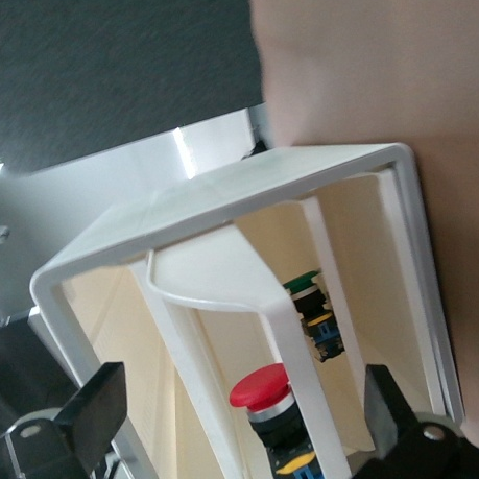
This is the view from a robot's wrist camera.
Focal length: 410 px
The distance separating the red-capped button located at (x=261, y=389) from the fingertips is 6.1cm.
